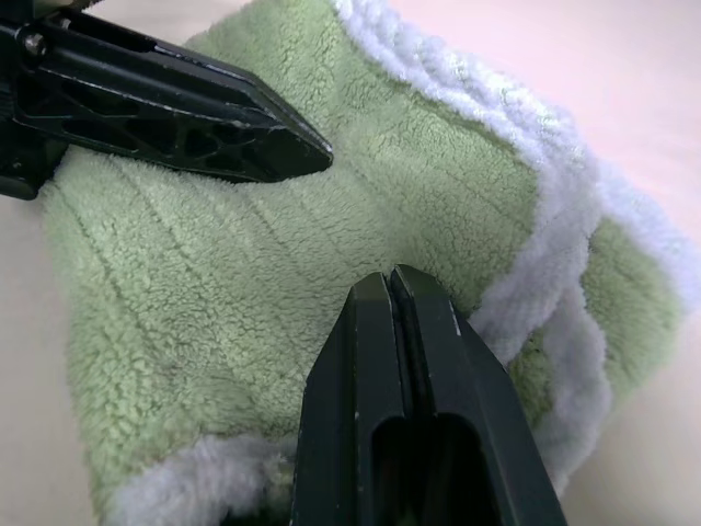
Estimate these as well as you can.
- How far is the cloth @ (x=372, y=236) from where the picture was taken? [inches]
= 4.0
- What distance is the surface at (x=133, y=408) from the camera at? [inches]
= 2.7
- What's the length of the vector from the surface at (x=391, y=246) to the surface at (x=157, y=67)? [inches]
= 2.7
